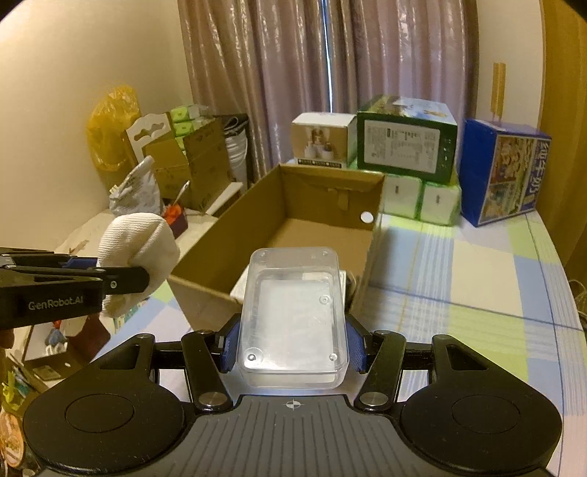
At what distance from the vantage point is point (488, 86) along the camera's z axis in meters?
0.81

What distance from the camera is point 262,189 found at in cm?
48.9

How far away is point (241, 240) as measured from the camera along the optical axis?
455mm

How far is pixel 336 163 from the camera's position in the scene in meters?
0.60

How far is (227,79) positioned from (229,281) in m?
1.69

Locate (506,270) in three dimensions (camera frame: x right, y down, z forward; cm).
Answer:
(41.8, 3.3, 41.8)

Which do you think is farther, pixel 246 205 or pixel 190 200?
pixel 190 200

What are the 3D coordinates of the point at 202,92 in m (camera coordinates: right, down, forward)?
(-0.656, -1.179, 1.675)

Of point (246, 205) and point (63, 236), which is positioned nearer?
point (246, 205)

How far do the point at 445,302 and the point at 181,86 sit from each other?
211.9 centimetres

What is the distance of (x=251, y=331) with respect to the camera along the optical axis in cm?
12.4

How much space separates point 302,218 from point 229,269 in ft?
0.75

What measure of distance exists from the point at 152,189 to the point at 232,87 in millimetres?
979

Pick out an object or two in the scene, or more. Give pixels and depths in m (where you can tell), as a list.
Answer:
- checked cloth (458,279): 0.425 m
- clear plastic container (294,316)

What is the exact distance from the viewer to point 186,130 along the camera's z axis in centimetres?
133.7

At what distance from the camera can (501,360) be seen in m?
0.29

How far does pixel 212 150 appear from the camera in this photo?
52.10 inches

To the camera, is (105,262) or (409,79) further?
(409,79)
